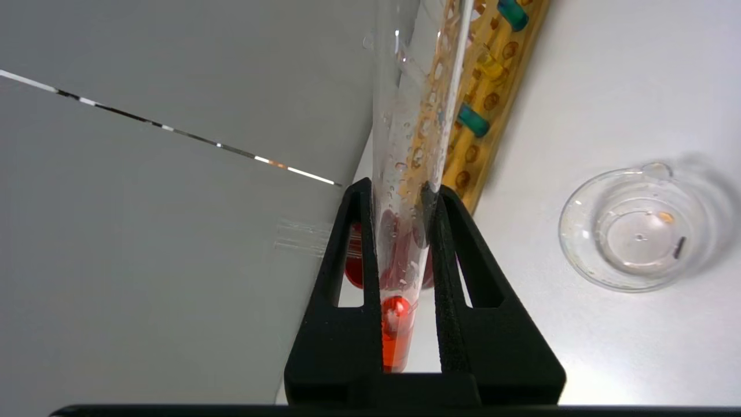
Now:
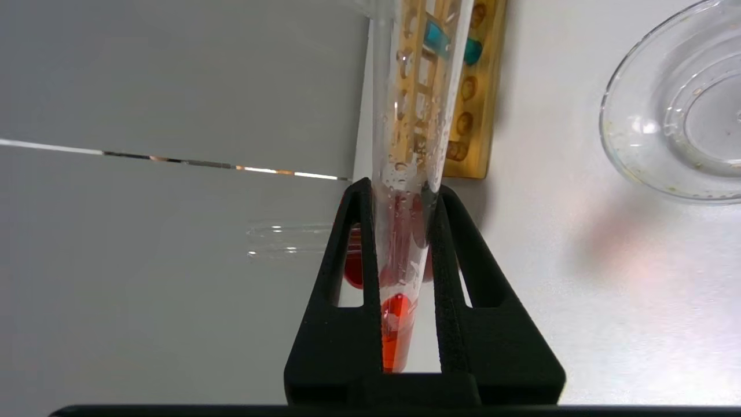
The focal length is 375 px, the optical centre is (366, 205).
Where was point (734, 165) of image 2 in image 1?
[628, 266]
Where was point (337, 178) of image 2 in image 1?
[333, 183]
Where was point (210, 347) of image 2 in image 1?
[198, 307]
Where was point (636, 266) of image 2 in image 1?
[557, 314]
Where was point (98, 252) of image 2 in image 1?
[126, 207]
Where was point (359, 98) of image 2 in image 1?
[371, 121]
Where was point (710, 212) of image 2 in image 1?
[608, 291]
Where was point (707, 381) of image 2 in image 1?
[580, 393]
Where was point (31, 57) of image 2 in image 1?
[116, 29]
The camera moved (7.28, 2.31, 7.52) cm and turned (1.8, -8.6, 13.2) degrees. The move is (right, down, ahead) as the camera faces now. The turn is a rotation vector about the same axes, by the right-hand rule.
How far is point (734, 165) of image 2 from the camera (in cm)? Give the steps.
Same point in image 1: (628, 266)
Lens distortion: small
With the camera's turn undone = (628, 266) rotated by (-1.8, 8.6, -13.2) degrees = (733, 210)
Parallax in y = 210 − 165 = 45 px
Pixels from centre = 210 − 205 = 5 px
Depth = (focal length × move down − pixels from centre × move ahead) / parallax = (375 × 2.31 − 5 × 7.52) / 45 = (866.25 − 37.6) / 45 = 828.65 / 45 = 18.4 cm
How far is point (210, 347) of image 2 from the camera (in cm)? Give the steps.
Same point in image 1: (198, 307)
Lens distortion: small
With the camera's turn undone = (198, 307) rotated by (-1.8, 8.6, -13.2) degrees = (287, 343)
Parallax in x = 287 − 210 = 77 px
Pixels from centre = 287 − 366 = -79 px
Depth = (focal length × move right − pixels from centre × move ahead) / parallax = (375 × 7.28 − (-79) × 7.52) / 77 = (2730 − (-594.08)) / 77 = 3324.08 / 77 = 43.2 cm
